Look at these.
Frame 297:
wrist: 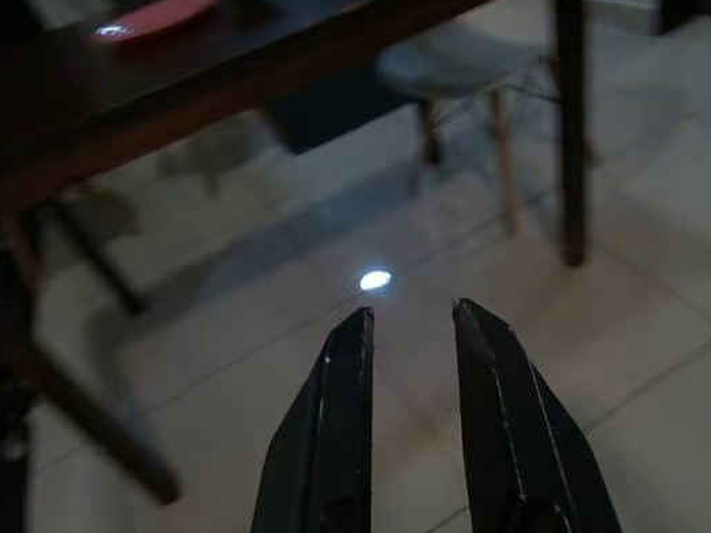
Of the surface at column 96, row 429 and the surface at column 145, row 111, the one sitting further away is the surface at column 96, row 429.
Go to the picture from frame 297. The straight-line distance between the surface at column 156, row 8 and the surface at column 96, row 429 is 703 mm.
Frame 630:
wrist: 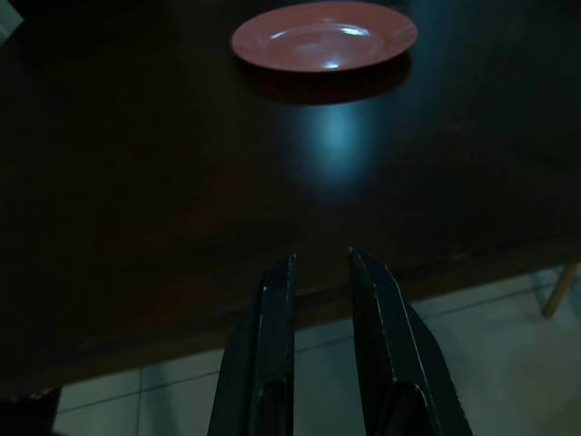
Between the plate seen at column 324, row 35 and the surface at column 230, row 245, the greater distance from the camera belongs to the plate seen at column 324, row 35.
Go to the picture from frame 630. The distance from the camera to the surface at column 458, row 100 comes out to 283 mm.
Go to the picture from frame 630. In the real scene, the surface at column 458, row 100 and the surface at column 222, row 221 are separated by 202 mm, point to point.
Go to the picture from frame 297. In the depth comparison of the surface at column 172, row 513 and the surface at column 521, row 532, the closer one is the surface at column 521, row 532.
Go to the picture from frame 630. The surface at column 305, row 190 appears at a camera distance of 227 mm.
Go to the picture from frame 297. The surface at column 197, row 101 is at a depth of 681 mm.
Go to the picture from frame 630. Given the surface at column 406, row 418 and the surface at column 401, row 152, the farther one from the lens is the surface at column 401, row 152.
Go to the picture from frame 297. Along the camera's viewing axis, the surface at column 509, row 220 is 1302 mm out.
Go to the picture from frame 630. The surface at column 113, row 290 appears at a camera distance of 188 mm.
